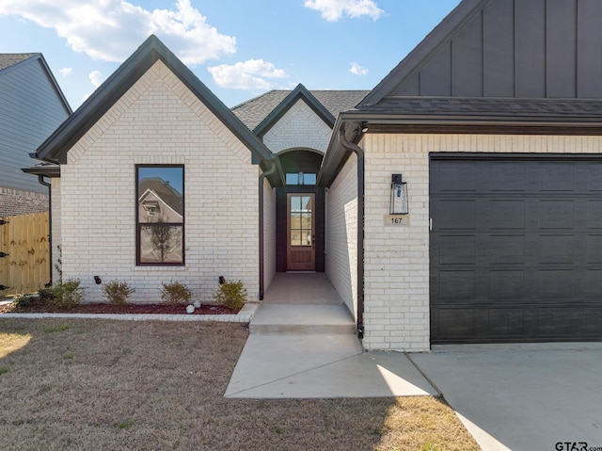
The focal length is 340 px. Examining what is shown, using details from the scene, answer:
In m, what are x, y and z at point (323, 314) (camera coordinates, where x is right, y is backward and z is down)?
(0.38, -5.82, 1.52)

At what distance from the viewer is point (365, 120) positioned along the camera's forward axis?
4.36m

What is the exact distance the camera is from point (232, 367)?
13.4 ft

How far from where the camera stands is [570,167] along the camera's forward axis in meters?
4.91

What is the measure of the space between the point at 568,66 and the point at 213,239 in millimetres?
6458

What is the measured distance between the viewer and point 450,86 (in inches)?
195

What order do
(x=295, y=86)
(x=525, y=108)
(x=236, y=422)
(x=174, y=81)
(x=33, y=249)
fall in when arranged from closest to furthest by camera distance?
(x=236, y=422)
(x=525, y=108)
(x=174, y=81)
(x=33, y=249)
(x=295, y=86)

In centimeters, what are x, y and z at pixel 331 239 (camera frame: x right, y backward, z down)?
(86, -960, 40)

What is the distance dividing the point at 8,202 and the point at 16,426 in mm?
12040

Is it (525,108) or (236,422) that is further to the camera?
(525,108)

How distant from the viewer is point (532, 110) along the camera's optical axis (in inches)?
181

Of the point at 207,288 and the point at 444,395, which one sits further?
the point at 207,288

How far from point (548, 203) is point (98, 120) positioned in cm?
794

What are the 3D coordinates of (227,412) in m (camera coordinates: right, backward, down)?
(-0.66, -3.04, 1.66)

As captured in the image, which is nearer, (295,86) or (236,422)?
(236,422)

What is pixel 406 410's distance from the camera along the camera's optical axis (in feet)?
10.2

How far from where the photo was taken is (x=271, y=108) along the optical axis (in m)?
12.6

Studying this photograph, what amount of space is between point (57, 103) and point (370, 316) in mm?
17195

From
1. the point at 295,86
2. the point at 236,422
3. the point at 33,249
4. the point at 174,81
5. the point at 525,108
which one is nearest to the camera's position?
the point at 236,422

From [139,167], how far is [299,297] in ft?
13.8

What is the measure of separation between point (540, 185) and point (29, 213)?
50.9 ft

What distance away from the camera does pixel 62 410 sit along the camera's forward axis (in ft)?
9.97

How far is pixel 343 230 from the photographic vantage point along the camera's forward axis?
7148 millimetres
